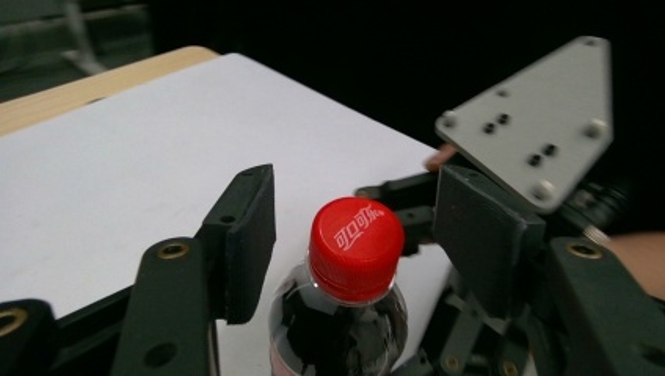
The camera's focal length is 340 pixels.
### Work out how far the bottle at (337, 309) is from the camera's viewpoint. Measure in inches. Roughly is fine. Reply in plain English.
5 in or so.

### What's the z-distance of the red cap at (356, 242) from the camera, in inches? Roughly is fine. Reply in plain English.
Close to 5 in.

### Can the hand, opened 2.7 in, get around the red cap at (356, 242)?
Yes

